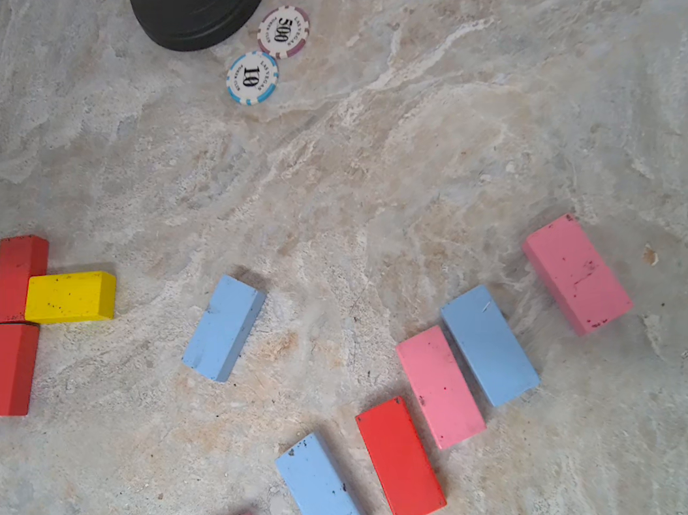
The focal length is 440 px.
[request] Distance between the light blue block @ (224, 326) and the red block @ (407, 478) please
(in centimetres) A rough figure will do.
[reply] 14
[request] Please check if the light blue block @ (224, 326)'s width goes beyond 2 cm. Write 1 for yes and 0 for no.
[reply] 1
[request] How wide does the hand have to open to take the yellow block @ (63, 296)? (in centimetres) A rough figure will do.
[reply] 3
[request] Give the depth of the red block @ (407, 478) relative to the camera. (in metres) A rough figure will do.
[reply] 0.24
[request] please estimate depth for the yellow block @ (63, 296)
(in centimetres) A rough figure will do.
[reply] 31
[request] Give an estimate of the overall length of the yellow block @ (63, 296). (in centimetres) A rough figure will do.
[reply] 7
